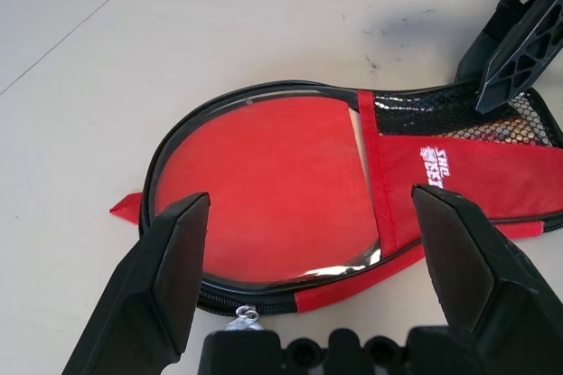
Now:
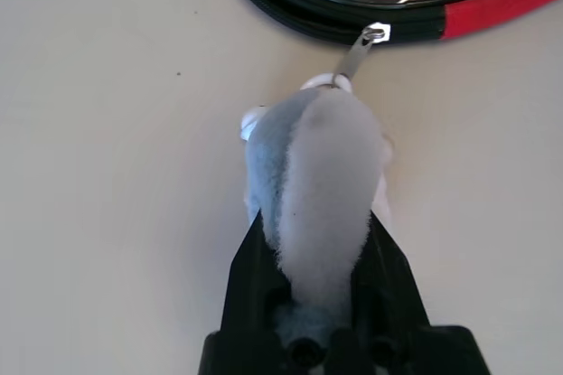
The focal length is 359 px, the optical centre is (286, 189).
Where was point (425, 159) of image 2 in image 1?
out of view
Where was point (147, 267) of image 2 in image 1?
out of view
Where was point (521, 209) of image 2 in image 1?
out of view
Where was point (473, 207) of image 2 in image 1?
out of view
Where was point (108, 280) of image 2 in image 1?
out of view
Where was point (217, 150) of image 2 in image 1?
out of view
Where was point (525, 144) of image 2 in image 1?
out of view
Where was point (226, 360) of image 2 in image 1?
on the gripper
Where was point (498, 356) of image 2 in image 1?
out of view
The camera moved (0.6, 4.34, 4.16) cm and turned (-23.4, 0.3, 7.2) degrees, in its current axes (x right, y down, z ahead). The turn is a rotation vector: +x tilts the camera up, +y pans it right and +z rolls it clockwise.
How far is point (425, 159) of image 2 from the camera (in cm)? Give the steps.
Same point in image 1: out of view, so can't triangulate
Depth by eye ≈ 17.2 cm
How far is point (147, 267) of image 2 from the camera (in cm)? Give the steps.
Same point in image 1: out of view, so can't triangulate
Depth by eye ≈ 18.3 cm
